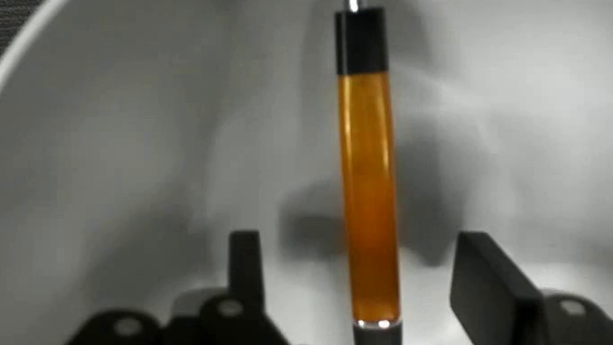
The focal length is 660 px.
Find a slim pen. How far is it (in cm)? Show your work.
Position in the image: (370, 198)
Endpoints: (343, 190), (394, 187)
Size in pixels = sqrt((394 - 343)^2 + (190 - 187)^2) = 51 px
Real size ≈ 1.2 cm
Distance = focal length * real size / size in pixels = 660 * 1.2 / 51 = 15.5 cm
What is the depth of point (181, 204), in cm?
17.1
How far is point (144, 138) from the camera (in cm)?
15.4
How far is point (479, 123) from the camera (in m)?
0.17
